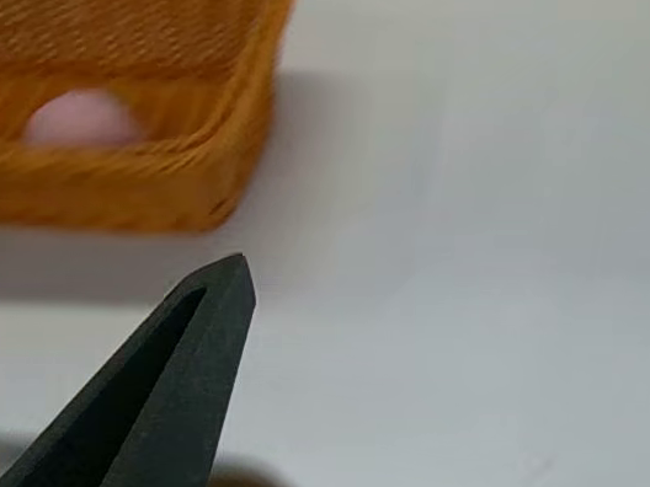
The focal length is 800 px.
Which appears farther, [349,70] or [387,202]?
[349,70]

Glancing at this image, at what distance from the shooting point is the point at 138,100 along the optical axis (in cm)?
57.4

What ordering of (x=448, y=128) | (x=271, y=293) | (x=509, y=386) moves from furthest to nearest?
(x=448, y=128) → (x=271, y=293) → (x=509, y=386)

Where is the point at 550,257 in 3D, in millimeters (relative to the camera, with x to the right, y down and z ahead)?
(120, 7, 412)

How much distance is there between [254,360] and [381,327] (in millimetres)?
65

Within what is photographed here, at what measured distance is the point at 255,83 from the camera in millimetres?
447

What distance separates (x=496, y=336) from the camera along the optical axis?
0.39 meters

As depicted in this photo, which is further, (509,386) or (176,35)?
(176,35)

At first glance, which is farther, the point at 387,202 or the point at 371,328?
the point at 387,202

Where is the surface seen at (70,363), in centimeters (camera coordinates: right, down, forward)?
(-12.6, 6.2, 43.2)

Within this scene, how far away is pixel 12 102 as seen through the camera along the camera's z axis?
595mm

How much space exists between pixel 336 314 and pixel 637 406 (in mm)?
159

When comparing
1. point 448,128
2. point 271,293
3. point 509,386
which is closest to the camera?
point 509,386

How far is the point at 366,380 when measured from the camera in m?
0.39

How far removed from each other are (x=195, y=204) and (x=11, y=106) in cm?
21.0

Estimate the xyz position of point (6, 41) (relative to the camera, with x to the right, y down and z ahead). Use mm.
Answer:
(-209, -134, 599)

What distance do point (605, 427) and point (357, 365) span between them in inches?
4.86

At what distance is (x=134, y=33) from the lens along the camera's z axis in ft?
1.86

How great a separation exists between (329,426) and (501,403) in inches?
3.19

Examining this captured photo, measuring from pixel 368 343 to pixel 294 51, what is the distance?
263 mm

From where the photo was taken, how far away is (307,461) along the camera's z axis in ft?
1.19

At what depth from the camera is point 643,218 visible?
0.42 meters

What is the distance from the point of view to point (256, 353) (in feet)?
1.34
